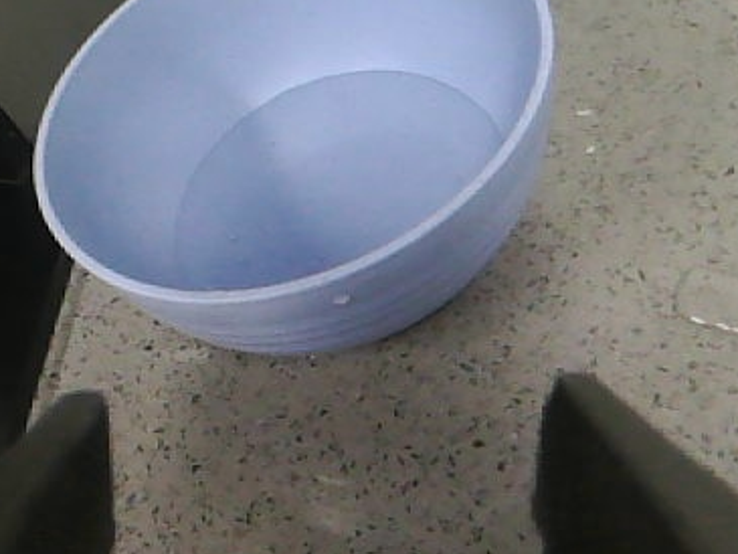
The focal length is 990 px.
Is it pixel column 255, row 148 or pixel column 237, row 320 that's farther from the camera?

pixel column 255, row 148

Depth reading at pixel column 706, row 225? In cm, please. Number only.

29.3

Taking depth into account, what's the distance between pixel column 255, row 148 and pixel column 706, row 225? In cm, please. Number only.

14.8

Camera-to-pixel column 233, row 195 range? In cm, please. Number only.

33.0

